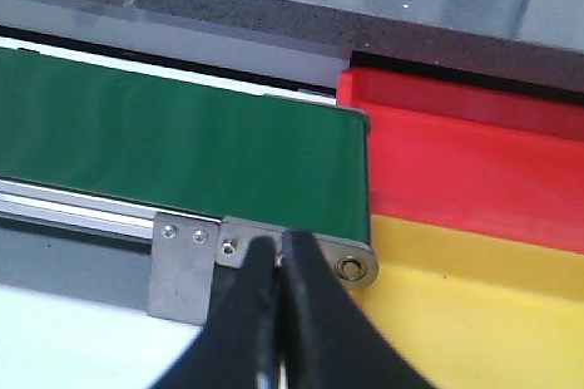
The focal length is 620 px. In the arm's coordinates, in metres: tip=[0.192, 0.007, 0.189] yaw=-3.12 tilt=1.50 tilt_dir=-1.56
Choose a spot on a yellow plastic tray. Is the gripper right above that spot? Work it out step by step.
Yellow plastic tray: pixel (533, 328)
Where the gripper would land: below the picture
Gap right in the picture ~ 0.168 m
Gap up in the picture ~ 0.191 m
Picture right, in the arm's axes = (cos(yaw), sin(yaw)) = (cos(-3.12), sin(-3.12)) = (-1.000, -0.022)
Picture up, in the arm's axes = (-sin(yaw), cos(yaw)) = (0.022, -1.000)
Move = gap right * picture right + gap up * picture up = 0.168 * (-1.000, -0.022) + 0.191 * (0.022, -1.000) = (-0.164, -0.195) m
New position = tip + move = (0.192, 0.007) + (-0.164, -0.195) = (0.028, -0.188) m
Length of the move = sqrt((-0.164)**2 + (-0.195)**2) = 0.255 m
Lined up (within 0.02 m)? 0.255 >= 0.02, so no
